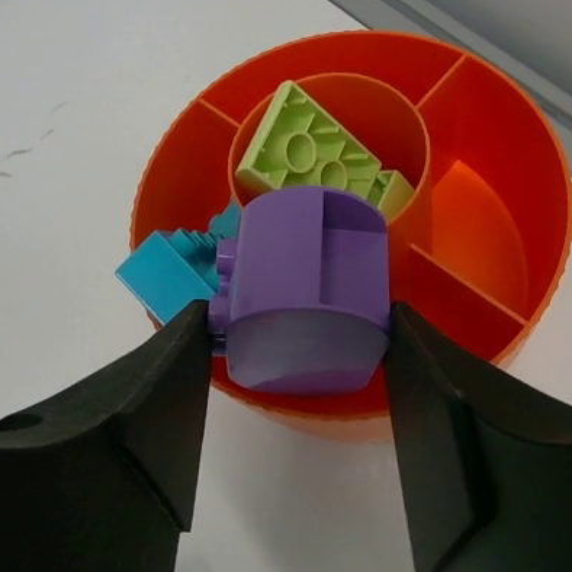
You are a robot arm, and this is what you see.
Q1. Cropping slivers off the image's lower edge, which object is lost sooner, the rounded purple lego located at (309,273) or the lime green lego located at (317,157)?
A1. the rounded purple lego

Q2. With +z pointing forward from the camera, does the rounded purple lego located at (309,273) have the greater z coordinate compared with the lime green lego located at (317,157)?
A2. no

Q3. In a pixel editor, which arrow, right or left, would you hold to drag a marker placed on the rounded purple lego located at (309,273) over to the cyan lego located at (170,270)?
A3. left

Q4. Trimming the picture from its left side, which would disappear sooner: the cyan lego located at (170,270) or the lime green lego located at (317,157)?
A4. the cyan lego

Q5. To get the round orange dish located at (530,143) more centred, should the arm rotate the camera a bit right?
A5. yes

